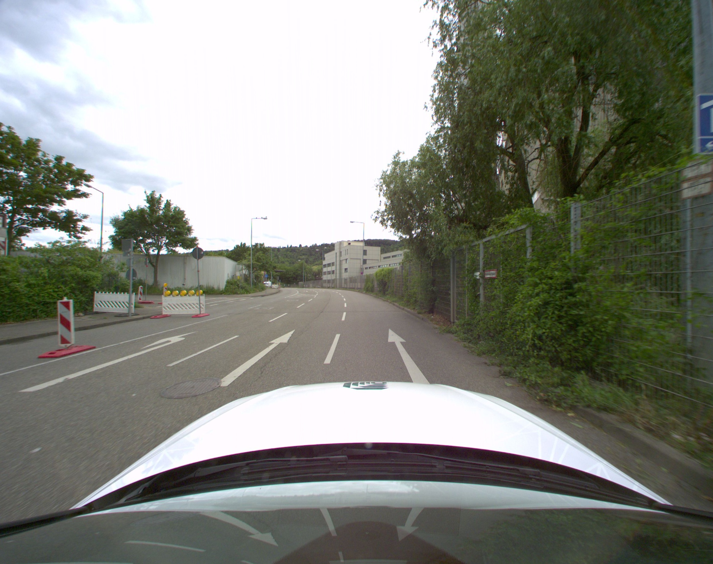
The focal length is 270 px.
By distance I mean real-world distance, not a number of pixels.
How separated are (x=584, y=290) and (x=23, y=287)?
1743 centimetres

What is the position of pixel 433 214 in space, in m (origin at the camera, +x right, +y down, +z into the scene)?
(2.32, -2.12, 8.66)

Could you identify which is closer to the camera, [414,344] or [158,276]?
[414,344]

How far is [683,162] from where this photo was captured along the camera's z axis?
8.62ft

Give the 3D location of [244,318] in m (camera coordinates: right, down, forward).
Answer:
(-5.30, 1.69, 12.10)

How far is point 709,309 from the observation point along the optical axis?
8.02 feet

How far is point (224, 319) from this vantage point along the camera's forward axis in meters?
11.9

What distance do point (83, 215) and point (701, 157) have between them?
76.5 feet

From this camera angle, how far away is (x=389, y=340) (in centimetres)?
692

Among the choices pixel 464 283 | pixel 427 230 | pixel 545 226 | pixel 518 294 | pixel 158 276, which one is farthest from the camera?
pixel 158 276

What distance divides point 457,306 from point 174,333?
9.06 meters

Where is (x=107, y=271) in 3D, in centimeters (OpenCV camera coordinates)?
(-1410, -49, 1482)

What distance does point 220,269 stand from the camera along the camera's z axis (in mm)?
33888

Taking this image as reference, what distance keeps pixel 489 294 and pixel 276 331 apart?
20.8ft

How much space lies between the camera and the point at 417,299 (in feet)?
47.6

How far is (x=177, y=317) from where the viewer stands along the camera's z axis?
42.1 ft

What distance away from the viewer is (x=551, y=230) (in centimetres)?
446

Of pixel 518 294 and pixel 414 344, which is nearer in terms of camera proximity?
pixel 518 294

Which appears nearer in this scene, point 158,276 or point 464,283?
point 464,283

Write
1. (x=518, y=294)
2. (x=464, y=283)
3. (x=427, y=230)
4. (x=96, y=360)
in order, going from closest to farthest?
(x=518, y=294) → (x=96, y=360) → (x=464, y=283) → (x=427, y=230)

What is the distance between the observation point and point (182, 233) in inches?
1179

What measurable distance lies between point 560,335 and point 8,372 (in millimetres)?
9265

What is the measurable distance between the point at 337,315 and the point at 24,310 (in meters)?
12.4
